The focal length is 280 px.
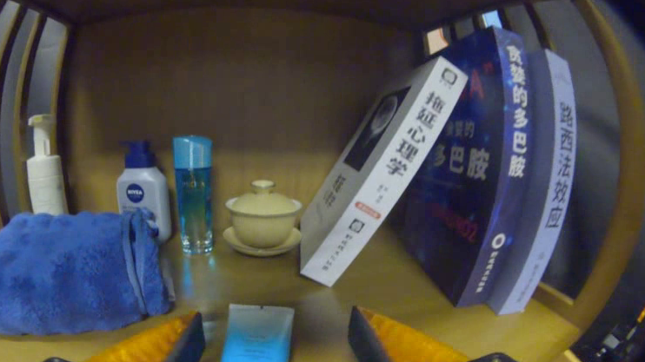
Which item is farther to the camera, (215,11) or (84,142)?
(215,11)

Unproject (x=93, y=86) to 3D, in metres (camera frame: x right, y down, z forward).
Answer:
(-0.299, -0.161, 0.272)

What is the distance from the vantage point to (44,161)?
0.638 feet

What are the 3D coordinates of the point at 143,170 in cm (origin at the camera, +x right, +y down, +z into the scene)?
(-19.5, -1.8, 27.0)

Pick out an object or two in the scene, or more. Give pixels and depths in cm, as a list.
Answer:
- pump bottle (47,168): 19.8 cm
- slim bottle (192,194): 26.7 cm
- towel (63,272): 10.8 cm
- table (323,292): 22.8 cm
- lidded cup (263,216): 26.4 cm

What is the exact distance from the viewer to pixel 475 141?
0.702 feet

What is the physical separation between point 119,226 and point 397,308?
0.232 metres

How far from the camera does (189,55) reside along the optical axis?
12.30 inches

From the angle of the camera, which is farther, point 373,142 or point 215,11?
point 215,11

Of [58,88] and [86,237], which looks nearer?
[86,237]

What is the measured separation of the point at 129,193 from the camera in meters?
0.268

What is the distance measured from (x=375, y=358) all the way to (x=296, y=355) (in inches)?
2.93

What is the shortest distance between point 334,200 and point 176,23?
34.4 cm

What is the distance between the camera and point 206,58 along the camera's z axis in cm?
32.1

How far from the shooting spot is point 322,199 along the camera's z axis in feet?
1.082

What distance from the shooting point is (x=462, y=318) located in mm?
190

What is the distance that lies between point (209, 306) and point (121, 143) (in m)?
0.270

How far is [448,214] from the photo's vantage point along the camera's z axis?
25.3cm
